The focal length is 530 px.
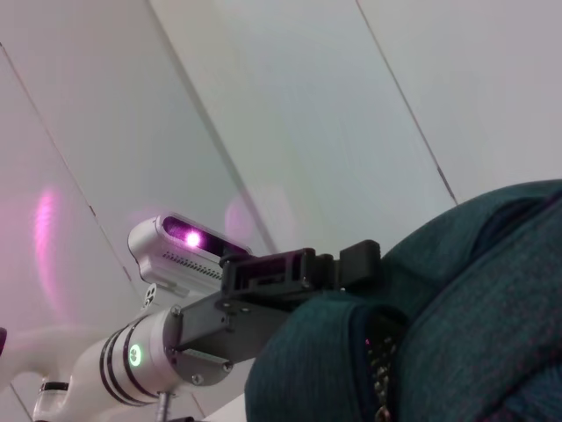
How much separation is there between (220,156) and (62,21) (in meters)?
0.507

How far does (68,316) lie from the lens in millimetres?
1261

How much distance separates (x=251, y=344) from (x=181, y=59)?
45.96 inches

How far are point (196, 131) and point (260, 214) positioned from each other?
0.917 feet

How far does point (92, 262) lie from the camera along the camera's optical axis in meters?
1.289

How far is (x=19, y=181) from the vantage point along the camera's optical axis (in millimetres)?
1268

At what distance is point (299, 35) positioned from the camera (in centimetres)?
78.7

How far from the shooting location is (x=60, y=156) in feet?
4.254

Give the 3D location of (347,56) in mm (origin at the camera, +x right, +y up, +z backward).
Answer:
(80, 206, -704)

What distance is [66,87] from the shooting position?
1.319 m

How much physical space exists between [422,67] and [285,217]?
0.631 metres

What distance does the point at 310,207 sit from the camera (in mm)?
1037

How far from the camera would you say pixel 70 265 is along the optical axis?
4.192 ft

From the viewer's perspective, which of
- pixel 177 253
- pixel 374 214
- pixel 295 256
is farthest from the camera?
pixel 374 214

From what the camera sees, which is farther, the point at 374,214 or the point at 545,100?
the point at 374,214

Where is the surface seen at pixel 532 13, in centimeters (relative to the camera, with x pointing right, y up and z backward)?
(20.4, 16.5, -44.6)

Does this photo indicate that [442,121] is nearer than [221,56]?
Yes

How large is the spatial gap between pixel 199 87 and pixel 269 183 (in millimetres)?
324

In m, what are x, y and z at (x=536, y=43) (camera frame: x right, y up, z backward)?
(0.212, 0.144, -0.455)

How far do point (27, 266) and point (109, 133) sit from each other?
372 millimetres

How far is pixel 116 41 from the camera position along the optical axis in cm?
135.7

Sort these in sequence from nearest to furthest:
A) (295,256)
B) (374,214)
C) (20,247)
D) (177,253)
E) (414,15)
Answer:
1. (295,256)
2. (177,253)
3. (414,15)
4. (374,214)
5. (20,247)

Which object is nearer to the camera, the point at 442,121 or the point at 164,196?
the point at 442,121
